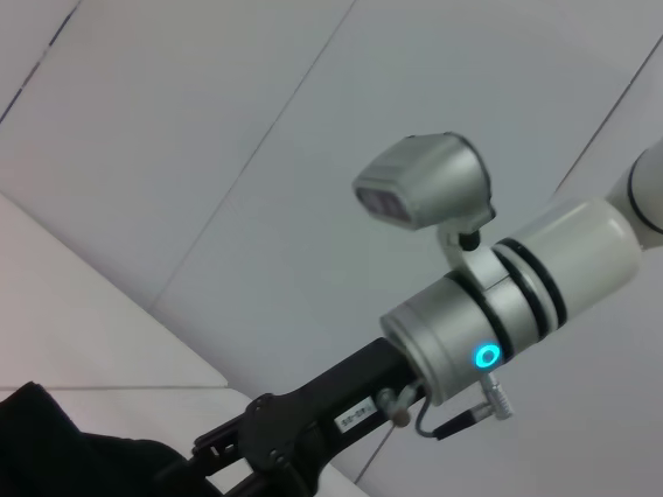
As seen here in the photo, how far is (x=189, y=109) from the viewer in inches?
40.10

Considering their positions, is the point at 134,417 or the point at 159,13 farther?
the point at 159,13

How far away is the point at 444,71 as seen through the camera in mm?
924

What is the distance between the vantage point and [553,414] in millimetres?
834

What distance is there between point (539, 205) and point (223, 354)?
45.4cm

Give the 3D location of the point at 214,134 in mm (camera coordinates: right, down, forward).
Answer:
(-166, -161, 1005)

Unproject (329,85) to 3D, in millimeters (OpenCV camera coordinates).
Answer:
(-2, -221, 966)

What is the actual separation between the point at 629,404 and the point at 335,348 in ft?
1.152

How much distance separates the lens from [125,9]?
1.058 meters

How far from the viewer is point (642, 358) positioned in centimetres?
81.9

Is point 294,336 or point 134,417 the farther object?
point 294,336

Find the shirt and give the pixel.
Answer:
[39,462]

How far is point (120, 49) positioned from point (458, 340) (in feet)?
2.705

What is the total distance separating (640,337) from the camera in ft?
2.699

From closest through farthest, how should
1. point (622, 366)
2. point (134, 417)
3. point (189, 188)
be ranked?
point (134, 417)
point (622, 366)
point (189, 188)

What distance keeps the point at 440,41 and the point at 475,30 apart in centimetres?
4.5

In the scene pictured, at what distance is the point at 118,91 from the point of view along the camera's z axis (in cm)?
104.9

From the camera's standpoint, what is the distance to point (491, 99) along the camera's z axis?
2.963 ft
